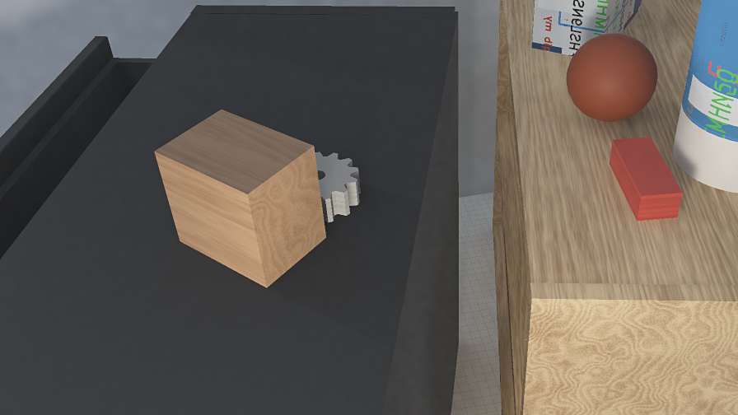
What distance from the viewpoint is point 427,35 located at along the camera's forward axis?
0.641 meters

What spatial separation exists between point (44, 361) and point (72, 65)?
0.362m

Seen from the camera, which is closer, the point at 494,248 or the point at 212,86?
the point at 212,86

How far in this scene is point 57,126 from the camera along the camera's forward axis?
648 mm

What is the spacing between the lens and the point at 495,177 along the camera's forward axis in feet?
3.332

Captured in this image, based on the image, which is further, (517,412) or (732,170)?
(517,412)

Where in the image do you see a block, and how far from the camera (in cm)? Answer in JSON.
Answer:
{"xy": [645, 179], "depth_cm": 53.1}

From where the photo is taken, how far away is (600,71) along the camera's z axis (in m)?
0.583

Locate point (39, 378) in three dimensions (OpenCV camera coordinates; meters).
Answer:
(-0.158, 0.082, 0.386)

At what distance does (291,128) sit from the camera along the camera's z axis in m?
0.546

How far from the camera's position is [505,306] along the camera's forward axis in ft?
3.105

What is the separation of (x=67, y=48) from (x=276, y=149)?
60.6 cm

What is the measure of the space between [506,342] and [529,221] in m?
0.396

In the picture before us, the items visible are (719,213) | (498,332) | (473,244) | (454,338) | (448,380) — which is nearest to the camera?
(719,213)

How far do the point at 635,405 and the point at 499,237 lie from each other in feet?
1.704

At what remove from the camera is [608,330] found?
49.2cm

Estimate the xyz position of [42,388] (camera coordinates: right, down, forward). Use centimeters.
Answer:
(-15.5, 8.6, 38.1)

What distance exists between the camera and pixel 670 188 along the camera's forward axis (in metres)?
0.521

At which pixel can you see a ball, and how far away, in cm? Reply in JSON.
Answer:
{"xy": [612, 76], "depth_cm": 58.0}
